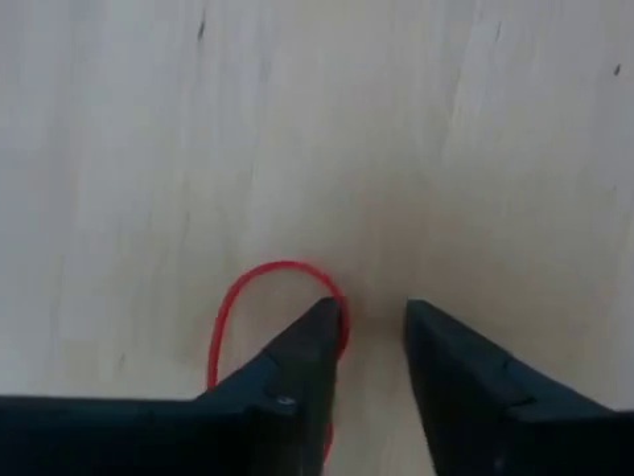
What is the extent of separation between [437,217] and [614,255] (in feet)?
0.133

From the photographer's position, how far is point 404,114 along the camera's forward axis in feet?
0.316

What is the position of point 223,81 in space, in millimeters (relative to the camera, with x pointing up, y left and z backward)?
(36, 22, -100)

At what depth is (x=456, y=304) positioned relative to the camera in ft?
0.323

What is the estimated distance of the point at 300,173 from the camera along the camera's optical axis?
10.0 centimetres

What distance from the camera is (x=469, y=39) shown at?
9.4 centimetres

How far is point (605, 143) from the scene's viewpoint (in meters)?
0.092

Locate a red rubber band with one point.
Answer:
(284, 266)

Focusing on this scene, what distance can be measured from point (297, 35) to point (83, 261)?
0.246 ft

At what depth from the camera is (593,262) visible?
95 mm

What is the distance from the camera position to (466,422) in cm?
6.5

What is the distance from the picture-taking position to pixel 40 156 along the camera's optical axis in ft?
0.347

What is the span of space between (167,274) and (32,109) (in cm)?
5.2

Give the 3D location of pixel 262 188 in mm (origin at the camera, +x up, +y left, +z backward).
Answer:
(12, 13, -101)

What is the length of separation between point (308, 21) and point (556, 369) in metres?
0.098
